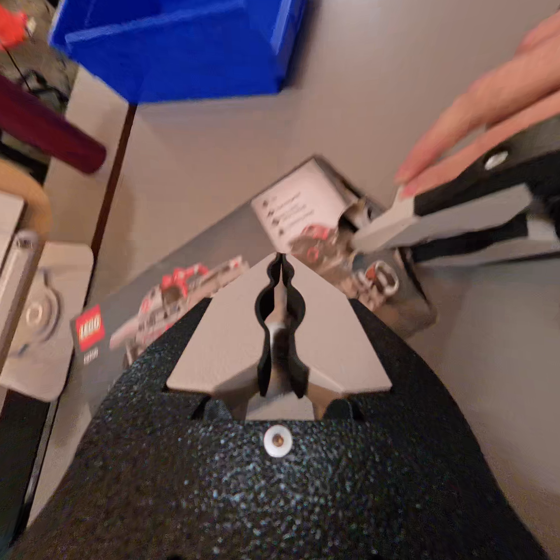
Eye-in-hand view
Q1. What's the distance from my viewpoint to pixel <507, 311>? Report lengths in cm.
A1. 19.7 centimetres, roughly.

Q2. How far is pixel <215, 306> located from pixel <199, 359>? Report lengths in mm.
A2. Approximately 25 millimetres.

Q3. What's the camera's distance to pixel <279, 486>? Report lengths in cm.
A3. 4.4 centimetres, roughly.

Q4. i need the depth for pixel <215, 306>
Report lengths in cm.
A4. I'd say 9.3 centimetres.

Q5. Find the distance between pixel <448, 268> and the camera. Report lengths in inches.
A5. Roughly 8.5 inches.

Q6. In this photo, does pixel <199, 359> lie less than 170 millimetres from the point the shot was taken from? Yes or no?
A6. Yes

